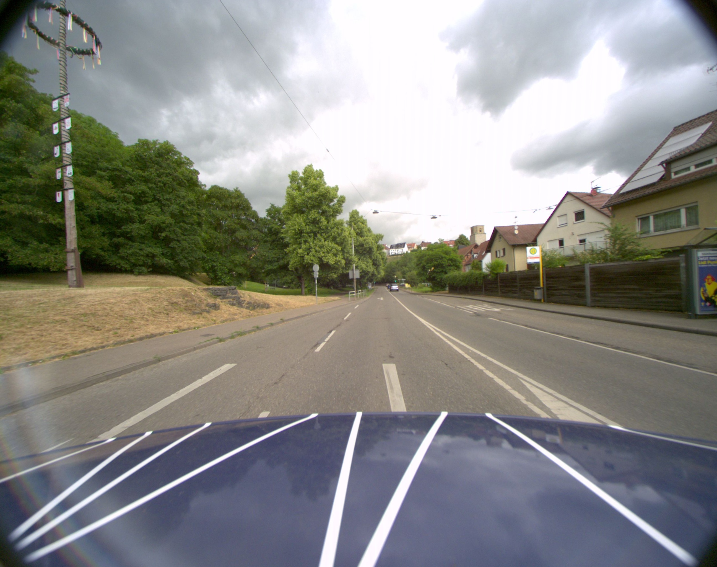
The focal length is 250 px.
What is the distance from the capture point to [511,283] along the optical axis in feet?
63.1

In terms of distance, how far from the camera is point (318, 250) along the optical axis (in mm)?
26198

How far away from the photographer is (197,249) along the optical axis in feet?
103

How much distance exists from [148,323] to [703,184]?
2751 centimetres

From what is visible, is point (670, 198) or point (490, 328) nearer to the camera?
point (490, 328)

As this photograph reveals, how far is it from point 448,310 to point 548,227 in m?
23.8

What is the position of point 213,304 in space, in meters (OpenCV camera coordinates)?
(-6.90, 0.83, 11.84)

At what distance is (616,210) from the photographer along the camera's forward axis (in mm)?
18218

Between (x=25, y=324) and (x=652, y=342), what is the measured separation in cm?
1644

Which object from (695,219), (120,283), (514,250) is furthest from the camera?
(514,250)

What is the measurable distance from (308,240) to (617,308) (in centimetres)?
2390

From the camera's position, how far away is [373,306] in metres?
20.7

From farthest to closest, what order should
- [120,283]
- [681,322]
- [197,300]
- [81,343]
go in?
1. [120,283]
2. [197,300]
3. [681,322]
4. [81,343]

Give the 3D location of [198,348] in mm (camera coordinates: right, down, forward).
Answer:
(-4317, 1666, 6717)

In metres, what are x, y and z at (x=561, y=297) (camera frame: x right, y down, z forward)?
(11.06, 0.62, 13.79)

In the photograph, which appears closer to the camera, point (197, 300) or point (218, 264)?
point (197, 300)

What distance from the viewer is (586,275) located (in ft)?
39.7

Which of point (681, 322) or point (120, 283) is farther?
point (120, 283)

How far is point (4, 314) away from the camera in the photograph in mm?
7090

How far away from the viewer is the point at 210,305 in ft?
37.2

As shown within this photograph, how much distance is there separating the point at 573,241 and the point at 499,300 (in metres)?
16.4

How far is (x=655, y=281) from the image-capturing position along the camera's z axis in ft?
32.0

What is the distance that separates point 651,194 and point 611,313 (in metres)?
11.4
